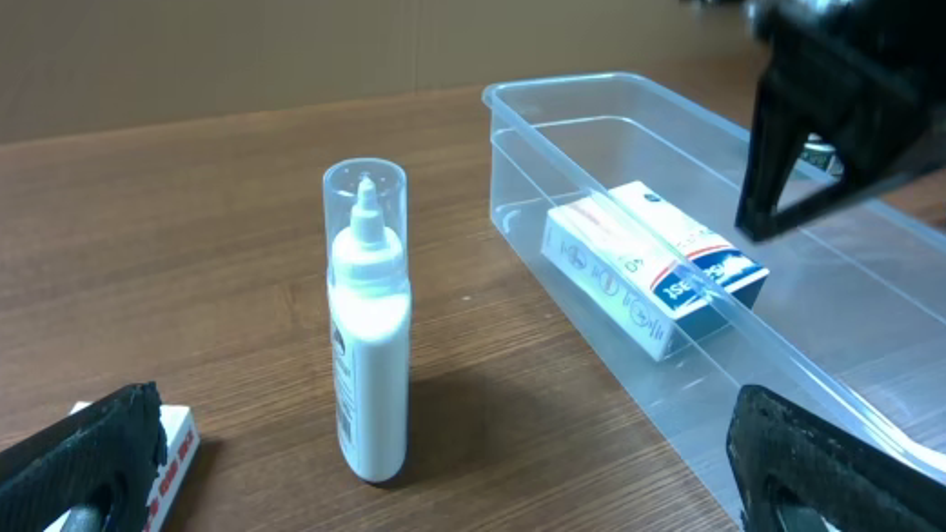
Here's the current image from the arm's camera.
**Question:** If the container at (881, 334) is the reference, is the small white bottle closer to the camera or farther away?
**Answer:** closer

**Question:** Look at the container at (881, 334): is the small white bottle to its left or its right in the photo?
**Answer:** left

**Question:** Which vertical direction in the frame gets the container at (881, 334) over to the small white bottle?
**Answer:** up

